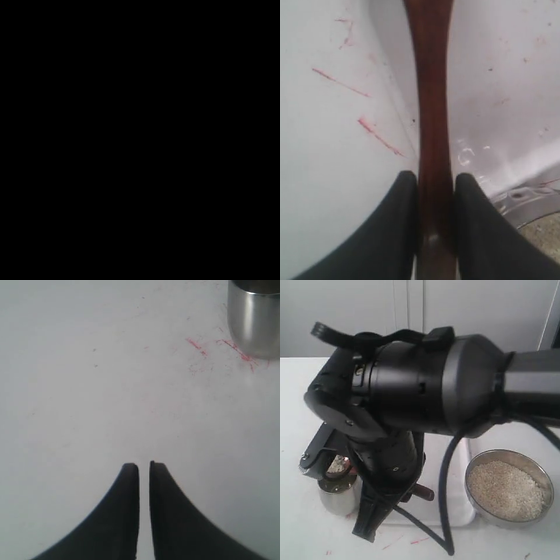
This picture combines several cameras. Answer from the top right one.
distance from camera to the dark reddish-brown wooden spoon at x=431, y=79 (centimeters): 9
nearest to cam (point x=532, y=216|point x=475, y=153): point x=532, y=216
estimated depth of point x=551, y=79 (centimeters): 26
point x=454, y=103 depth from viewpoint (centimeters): 24
